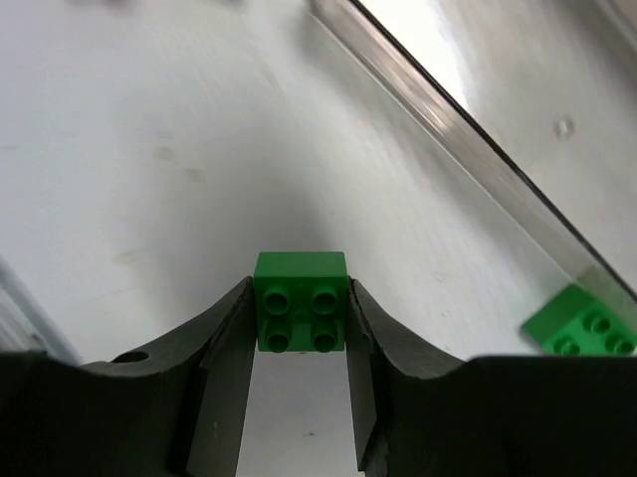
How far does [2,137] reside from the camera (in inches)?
6.66

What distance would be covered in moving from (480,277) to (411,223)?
0.142ft

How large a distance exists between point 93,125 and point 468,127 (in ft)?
0.53

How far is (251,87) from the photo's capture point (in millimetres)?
161

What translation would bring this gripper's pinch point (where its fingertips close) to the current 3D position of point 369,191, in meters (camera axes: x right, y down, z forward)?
(0.029, -0.040, 0.023)

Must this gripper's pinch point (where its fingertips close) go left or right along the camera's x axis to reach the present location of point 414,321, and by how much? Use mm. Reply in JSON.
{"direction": "right", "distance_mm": 53}

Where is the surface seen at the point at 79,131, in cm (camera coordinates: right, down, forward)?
(-10.4, -4.9, 16.8)

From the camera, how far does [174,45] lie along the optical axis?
0.514 feet

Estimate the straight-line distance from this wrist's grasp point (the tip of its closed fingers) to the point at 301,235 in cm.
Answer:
3.6

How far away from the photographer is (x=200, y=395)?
0.07 m

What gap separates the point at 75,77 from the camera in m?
0.16

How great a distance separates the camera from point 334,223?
17.7 cm

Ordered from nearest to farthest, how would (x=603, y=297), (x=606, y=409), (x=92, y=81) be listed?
(x=606, y=409)
(x=92, y=81)
(x=603, y=297)

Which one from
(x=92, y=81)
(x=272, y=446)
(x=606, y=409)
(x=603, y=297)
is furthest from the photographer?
(x=272, y=446)

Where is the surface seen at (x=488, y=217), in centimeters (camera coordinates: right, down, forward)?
(7.6, -1.2, 17.5)

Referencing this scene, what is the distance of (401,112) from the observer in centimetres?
16.3

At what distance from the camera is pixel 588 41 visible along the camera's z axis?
0.502ft

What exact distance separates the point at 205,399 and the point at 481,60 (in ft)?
0.52

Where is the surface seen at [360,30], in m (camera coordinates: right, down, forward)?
(0.017, -0.085, 0.153)

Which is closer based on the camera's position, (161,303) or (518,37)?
(518,37)

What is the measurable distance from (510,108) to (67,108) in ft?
0.61

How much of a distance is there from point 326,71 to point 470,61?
0.06 meters

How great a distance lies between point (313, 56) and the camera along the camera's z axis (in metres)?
0.16

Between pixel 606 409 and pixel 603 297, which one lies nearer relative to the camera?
pixel 606 409

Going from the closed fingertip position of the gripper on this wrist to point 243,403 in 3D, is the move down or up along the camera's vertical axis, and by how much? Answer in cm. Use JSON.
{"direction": "down", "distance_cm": 3.2}

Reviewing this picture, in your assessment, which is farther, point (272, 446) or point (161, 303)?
point (272, 446)
